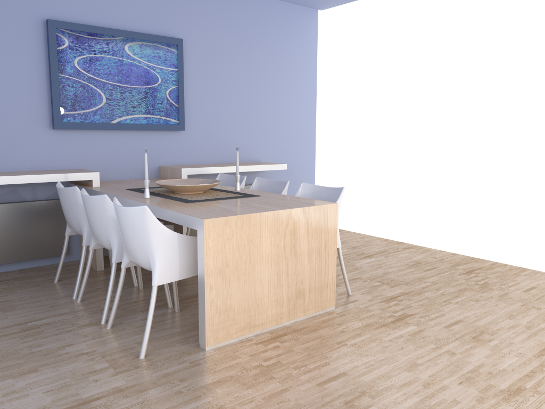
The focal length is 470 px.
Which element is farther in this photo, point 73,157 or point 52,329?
point 73,157

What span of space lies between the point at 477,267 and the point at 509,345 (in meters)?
1.68

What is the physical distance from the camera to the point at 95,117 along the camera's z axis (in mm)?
4247

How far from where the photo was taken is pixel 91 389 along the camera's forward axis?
7.05 ft

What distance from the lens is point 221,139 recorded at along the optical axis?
5.19 m

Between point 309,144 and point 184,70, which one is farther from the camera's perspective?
point 309,144

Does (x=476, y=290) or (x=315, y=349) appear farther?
(x=476, y=290)

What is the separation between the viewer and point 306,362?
2417 mm

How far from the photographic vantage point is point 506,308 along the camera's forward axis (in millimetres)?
3190

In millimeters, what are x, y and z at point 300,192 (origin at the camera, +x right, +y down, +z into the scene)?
(220, -93, 3646)

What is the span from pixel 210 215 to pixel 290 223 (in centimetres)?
52

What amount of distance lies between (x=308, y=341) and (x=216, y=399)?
0.75 metres

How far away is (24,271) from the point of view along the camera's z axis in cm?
398

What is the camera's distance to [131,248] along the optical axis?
2566 mm

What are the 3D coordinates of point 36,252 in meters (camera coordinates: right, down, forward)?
(-2.02, 0.41, 4.06)

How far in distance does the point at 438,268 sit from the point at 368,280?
0.78m

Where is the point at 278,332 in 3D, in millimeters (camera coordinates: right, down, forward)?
(36, 755, 2782)

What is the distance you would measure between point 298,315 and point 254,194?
3.18ft

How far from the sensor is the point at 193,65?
16.0 ft

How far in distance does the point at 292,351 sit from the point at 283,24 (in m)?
4.19

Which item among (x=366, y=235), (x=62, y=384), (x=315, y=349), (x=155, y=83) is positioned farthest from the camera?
(x=366, y=235)

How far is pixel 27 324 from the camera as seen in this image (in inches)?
113

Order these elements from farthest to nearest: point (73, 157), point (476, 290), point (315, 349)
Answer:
point (73, 157), point (476, 290), point (315, 349)
